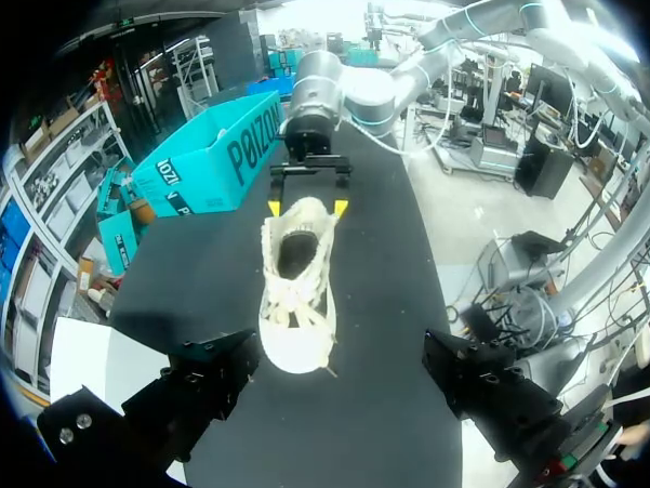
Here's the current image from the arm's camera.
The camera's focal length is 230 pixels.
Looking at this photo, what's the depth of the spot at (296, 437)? 0.199 metres
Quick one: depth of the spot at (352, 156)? 0.545 metres
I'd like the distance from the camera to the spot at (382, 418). 0.204 metres
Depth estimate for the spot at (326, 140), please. 0.315 metres
